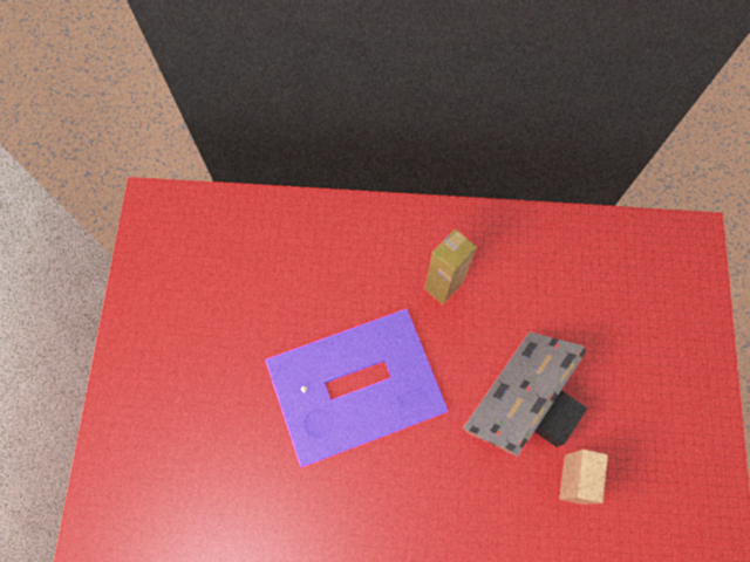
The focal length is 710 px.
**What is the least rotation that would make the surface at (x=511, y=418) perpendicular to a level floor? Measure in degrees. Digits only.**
40

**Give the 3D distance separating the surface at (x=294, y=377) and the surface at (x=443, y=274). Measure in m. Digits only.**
0.24

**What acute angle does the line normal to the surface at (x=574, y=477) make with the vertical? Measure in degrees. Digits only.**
89

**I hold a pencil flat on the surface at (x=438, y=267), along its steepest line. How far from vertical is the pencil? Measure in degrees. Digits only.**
0

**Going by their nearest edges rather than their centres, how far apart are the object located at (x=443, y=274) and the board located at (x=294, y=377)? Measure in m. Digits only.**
0.04

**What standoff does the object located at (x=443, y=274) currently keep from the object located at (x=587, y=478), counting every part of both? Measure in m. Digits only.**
0.25

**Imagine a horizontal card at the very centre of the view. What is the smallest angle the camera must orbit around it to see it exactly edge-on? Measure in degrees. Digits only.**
72

